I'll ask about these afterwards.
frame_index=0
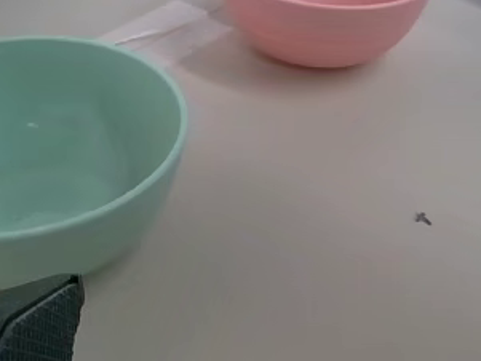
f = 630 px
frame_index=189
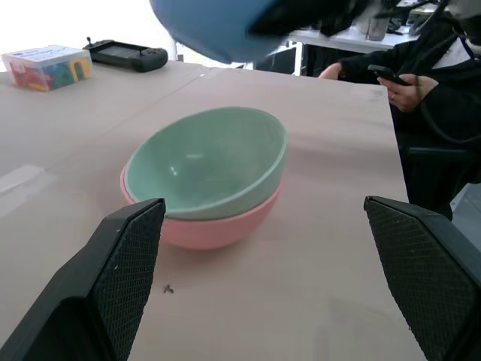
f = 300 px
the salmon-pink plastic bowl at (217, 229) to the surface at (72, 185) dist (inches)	8.0
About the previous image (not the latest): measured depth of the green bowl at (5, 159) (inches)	11.6
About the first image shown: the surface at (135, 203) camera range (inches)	8.6
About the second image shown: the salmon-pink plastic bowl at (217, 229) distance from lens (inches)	7.7
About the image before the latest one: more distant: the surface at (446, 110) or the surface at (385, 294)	surface at (446, 110)
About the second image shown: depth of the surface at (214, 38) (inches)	10.1
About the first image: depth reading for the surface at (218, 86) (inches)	14.7
